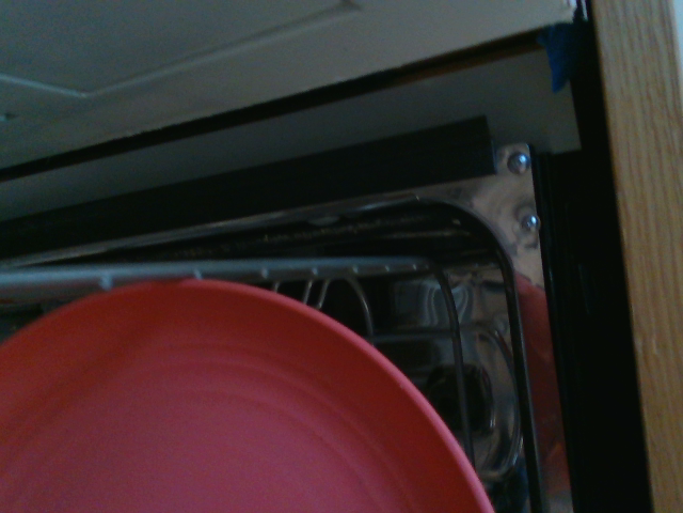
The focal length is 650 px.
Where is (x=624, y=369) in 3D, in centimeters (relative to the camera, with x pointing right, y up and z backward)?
(11.7, -4.9, -27.2)

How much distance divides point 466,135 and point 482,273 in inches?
3.05

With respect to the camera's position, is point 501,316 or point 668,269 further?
point 501,316

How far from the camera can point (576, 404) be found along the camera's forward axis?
0.284m

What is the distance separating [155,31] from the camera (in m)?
0.211

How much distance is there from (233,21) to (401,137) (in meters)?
0.116

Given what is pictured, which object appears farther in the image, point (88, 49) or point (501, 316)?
point (501, 316)

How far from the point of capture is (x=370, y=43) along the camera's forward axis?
0.788 ft

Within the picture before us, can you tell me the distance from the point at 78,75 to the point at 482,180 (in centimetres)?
17.2

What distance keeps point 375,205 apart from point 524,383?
109mm

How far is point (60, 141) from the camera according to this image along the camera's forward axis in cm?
32.8

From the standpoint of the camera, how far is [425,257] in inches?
13.44

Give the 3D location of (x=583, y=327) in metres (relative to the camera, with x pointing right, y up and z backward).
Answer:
(0.103, -0.033, -0.279)

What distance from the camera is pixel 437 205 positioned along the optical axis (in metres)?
0.317

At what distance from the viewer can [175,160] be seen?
0.362 metres

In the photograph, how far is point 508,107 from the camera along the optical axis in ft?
0.925

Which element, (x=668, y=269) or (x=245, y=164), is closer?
(x=668, y=269)

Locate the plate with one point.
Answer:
(213, 407)
